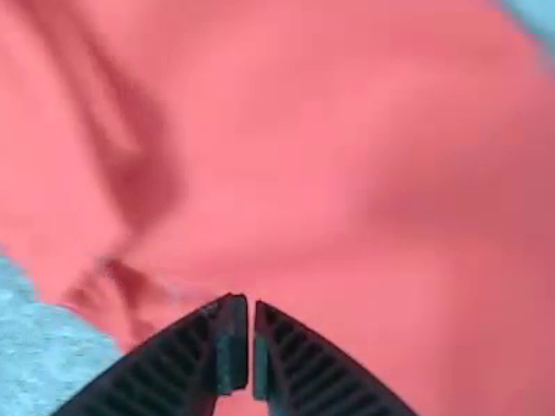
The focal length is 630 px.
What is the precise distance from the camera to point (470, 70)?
0.161 m

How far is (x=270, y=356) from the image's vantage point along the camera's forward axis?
0.370 ft

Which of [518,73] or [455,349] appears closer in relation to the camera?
[518,73]

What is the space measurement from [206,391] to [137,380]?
1.4cm

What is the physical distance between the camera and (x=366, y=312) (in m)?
0.198

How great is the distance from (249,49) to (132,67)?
0.031 meters

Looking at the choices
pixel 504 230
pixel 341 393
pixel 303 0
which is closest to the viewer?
pixel 341 393

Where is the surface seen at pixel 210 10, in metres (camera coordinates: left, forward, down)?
(0.017, 0.157, -0.049)

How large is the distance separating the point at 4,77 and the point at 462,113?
0.399 feet

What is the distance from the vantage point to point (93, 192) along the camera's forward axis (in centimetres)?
18.3

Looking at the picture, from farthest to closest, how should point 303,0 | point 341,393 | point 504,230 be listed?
point 504,230
point 303,0
point 341,393

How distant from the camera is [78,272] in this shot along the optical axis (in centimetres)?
19.6

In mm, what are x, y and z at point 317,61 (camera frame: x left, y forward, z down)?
(-10, 162, -38)

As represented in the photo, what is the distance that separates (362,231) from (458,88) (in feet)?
0.161

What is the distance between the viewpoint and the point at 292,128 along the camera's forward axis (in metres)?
0.171

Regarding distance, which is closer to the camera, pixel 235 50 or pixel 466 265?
pixel 235 50

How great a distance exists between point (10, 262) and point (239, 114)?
8.8cm

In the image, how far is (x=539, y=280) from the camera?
7.46 inches

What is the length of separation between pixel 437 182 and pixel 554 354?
7.5 centimetres

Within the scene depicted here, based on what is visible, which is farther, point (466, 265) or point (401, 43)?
point (466, 265)

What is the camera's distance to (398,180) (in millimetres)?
176

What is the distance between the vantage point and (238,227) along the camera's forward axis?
186 mm

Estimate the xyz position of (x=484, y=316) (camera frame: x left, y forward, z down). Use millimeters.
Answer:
(-65, 196, 34)
